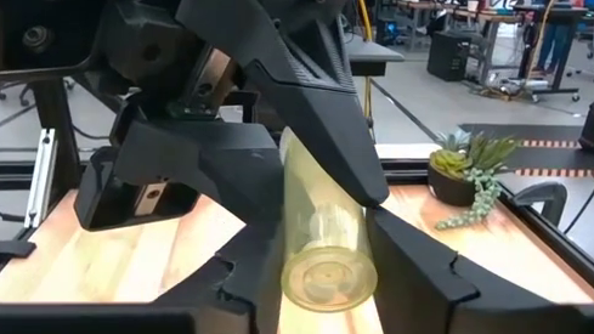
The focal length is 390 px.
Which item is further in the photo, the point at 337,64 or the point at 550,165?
the point at 550,165

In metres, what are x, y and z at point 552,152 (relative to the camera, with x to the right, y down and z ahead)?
(1.914, -0.111, 2.962)

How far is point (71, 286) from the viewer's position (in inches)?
17.97

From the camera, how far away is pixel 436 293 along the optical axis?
6.6 cm

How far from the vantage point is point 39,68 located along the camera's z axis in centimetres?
12.2

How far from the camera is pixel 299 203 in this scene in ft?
0.347

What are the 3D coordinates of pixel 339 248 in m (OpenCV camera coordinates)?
(0.010, 0.018, 0.090)

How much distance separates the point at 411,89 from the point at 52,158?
4250mm

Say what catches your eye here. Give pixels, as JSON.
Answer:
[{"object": "pale clear bottle", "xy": [328, 260]}]

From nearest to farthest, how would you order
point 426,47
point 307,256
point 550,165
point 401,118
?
point 307,256, point 550,165, point 401,118, point 426,47

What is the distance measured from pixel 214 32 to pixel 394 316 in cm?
8.8

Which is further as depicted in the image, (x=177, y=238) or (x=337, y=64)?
(x=177, y=238)

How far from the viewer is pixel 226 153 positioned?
13.8cm

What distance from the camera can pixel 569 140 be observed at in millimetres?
3198

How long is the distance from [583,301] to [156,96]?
1.757ft

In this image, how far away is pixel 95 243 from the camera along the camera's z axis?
52.8 centimetres

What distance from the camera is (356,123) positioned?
0.112 metres

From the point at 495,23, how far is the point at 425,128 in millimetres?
2197
